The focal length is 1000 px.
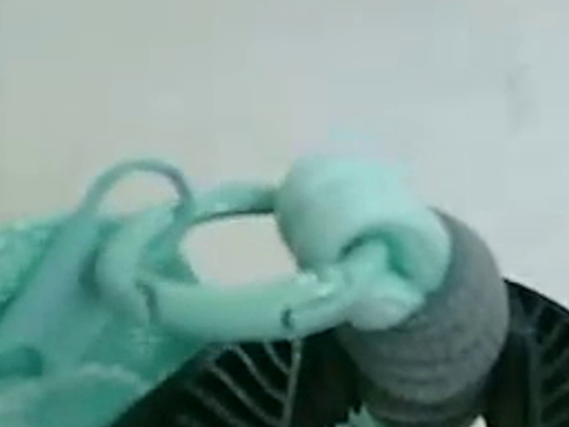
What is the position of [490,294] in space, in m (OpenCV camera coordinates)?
(0.025, 0.010, 0.119)

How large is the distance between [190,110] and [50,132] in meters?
0.046

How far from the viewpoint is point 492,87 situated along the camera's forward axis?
1.229 ft

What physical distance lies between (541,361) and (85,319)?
0.198 ft

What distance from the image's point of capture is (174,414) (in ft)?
0.355

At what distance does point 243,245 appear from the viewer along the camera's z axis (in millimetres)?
343

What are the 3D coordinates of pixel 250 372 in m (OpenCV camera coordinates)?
(-0.004, 0.018, 0.116)

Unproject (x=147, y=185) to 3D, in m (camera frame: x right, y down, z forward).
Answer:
(-0.045, -0.010, 0.349)

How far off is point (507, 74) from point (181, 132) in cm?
12.5

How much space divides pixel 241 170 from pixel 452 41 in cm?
9.9

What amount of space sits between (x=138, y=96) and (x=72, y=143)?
28mm

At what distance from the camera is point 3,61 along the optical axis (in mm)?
372

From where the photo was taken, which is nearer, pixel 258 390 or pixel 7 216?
pixel 258 390

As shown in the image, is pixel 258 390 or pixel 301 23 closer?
pixel 258 390

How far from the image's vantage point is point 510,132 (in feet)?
1.200

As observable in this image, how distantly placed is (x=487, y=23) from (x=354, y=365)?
29.0 centimetres

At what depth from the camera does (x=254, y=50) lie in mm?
378

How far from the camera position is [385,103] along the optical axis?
370 millimetres

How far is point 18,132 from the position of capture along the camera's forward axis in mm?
359

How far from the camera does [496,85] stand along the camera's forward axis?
37.5cm
